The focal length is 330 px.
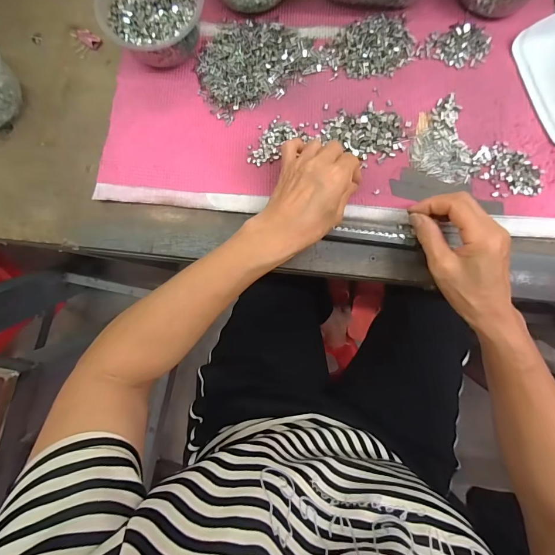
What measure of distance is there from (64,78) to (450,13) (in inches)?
19.20

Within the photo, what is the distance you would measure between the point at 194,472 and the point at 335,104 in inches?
15.20

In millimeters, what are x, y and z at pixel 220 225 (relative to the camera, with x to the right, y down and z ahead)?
(-67, -62, 374)

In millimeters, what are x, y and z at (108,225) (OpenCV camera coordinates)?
(-202, -63, 379)

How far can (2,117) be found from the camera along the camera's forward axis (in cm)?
36.9

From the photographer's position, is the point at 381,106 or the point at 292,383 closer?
the point at 381,106

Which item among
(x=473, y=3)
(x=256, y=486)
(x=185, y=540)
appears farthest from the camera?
(x=473, y=3)

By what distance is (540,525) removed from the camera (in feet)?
1.088

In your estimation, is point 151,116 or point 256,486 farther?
point 151,116

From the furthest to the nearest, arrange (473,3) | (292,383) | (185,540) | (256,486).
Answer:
1. (292,383)
2. (473,3)
3. (256,486)
4. (185,540)

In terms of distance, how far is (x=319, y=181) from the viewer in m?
0.291

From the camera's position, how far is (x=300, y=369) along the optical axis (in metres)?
0.586

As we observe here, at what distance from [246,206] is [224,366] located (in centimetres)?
30.6

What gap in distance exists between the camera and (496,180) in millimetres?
362

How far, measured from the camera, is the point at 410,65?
0.370 meters

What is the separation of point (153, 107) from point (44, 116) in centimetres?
14.4

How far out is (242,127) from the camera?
36.8cm

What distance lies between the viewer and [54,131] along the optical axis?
38.1cm

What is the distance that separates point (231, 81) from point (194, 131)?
0.243 ft

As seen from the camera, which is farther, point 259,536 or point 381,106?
point 381,106

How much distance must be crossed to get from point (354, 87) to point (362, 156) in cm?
8.9

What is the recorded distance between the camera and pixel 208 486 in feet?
0.816

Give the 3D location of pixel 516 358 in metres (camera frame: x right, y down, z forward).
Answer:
(0.201, 0.066, 0.295)
